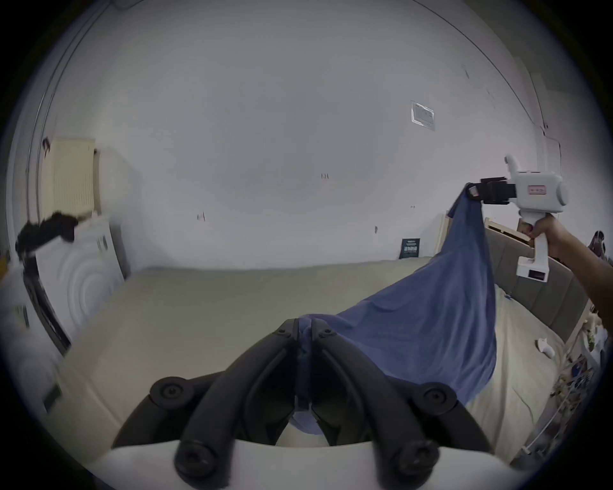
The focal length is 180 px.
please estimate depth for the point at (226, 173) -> 77.9 centimetres
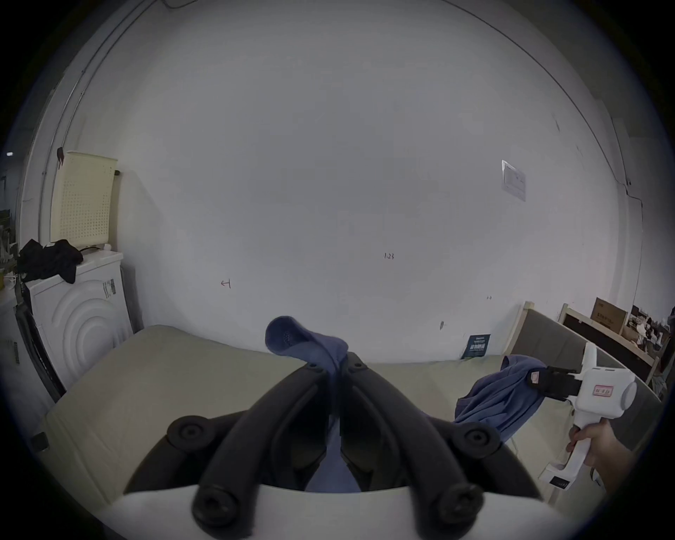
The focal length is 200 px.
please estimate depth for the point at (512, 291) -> 84.0 centimetres
